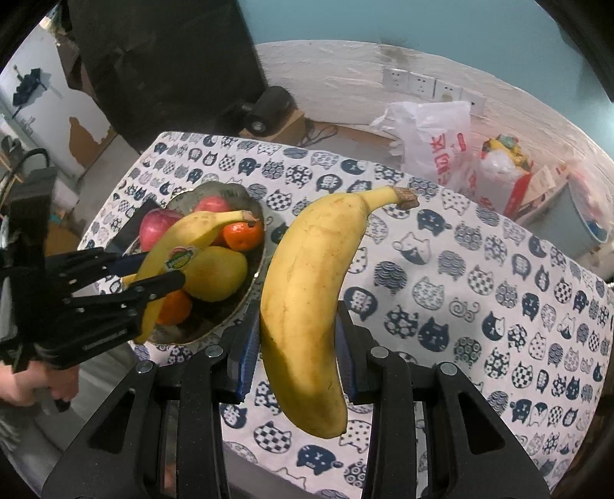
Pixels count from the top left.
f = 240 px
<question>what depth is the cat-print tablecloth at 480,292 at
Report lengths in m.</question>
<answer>0.22</answer>
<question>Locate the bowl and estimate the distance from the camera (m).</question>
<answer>229,308, 0.26 meters</answer>
